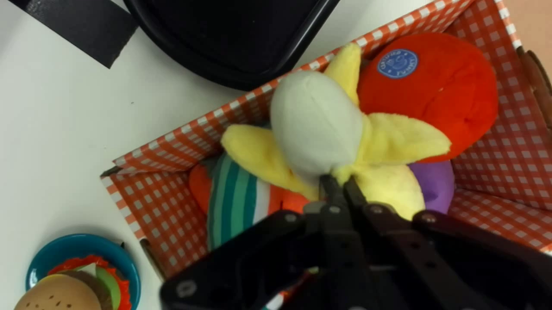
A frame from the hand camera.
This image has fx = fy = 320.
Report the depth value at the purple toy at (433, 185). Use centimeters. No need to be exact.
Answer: About 22 cm from the camera.
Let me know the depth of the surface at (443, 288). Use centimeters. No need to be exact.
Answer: The camera is 8 cm from the surface at (443, 288).
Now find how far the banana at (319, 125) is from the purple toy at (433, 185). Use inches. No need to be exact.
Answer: I get 5 in.
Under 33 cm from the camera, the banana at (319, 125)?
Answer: yes
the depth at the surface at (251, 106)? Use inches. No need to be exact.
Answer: 8 in from the camera.
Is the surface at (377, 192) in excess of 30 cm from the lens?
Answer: no
